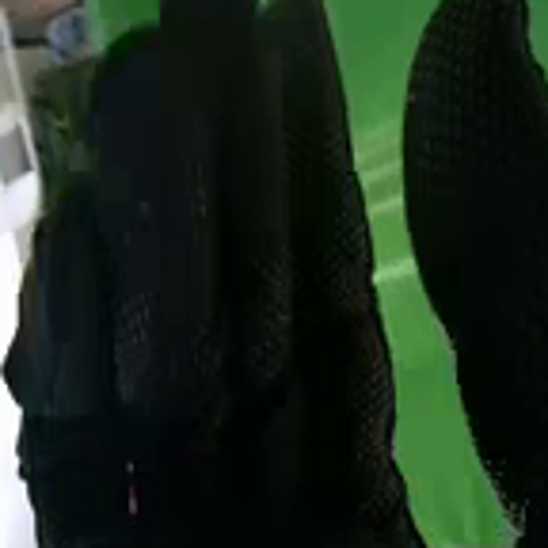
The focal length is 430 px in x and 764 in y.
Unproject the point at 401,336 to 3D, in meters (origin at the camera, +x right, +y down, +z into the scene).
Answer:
(0.345, 0.098, 1.225)

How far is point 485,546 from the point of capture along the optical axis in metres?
1.248

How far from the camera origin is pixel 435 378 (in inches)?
48.14

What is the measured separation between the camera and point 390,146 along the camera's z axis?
44.98 inches

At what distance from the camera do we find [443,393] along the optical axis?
1.224 m

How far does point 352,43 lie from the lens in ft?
3.711

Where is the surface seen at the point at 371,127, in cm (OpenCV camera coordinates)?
(24.5, -21.2, 114.8)

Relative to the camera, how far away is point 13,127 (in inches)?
100.63

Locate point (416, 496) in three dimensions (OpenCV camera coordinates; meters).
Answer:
(0.403, 0.360, 1.274)

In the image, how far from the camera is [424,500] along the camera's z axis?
4.168 feet

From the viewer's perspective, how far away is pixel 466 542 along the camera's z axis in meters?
1.258

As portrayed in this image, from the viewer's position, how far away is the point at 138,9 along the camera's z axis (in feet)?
4.158
